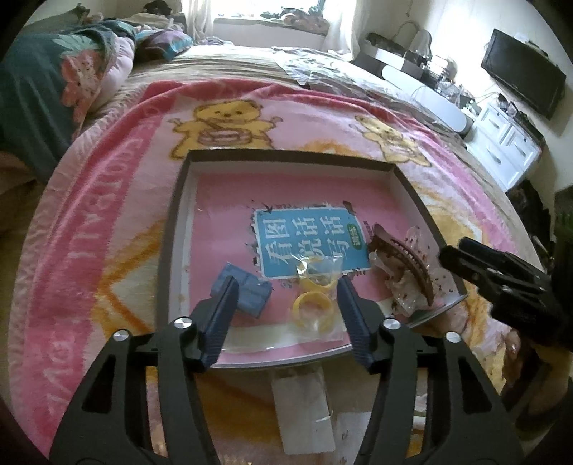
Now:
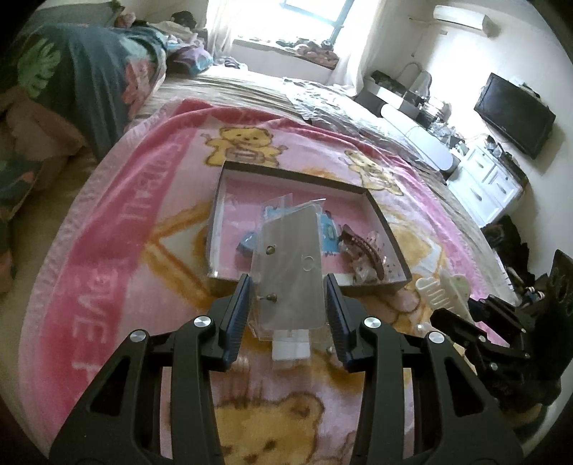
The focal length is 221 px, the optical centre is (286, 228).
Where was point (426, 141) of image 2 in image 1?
[435, 102]
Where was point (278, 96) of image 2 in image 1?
[268, 64]
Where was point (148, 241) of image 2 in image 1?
[99, 290]
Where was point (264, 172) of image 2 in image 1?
[248, 157]
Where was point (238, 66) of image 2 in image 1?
[222, 44]
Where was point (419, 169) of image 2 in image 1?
[438, 132]
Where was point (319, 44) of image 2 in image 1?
[307, 11]
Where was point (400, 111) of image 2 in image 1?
[402, 72]
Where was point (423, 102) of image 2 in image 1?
[426, 61]
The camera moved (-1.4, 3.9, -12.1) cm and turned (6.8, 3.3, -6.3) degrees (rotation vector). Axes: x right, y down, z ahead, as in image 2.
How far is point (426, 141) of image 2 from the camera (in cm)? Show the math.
Match in image 1: (435, 102)
Lens distortion: too large to triangulate
Depth ≈ 156.4 cm
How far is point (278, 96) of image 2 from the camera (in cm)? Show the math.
Match in image 1: (268, 64)
Lens distortion: too large to triangulate
Depth ≈ 94.0 cm
